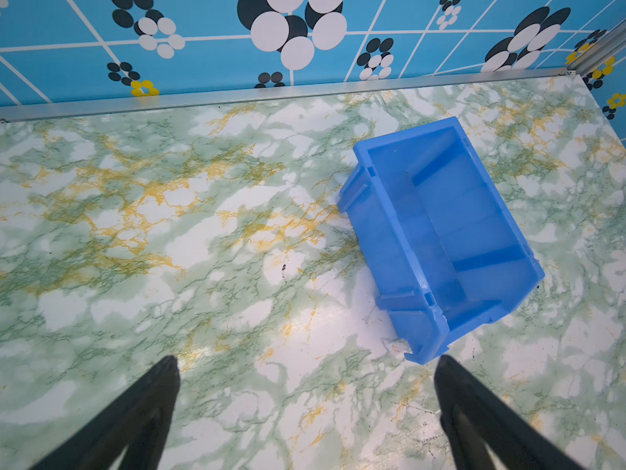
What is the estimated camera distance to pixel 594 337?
445mm

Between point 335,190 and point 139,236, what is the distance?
272mm

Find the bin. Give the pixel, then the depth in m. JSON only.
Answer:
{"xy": [437, 228], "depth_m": 0.415}

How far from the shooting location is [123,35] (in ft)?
0.988

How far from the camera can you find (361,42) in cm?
42.7

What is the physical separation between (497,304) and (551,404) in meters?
0.178

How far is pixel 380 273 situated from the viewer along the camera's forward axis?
1.151 feet

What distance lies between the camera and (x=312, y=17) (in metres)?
0.362

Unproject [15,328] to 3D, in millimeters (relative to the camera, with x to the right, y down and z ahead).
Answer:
(-315, 92, 264)

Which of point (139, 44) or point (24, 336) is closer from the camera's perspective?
point (24, 336)

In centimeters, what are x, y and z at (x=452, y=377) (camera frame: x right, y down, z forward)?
(4.4, 4.2, 8.7)

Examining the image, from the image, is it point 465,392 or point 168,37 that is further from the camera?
point 168,37

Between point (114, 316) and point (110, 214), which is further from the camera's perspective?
point (110, 214)

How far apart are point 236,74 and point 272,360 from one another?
0.397 metres

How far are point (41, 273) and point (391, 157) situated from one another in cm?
43.5

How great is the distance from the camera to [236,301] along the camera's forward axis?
1.070 ft

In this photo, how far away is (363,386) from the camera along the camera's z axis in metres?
0.342

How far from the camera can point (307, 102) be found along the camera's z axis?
0.428m
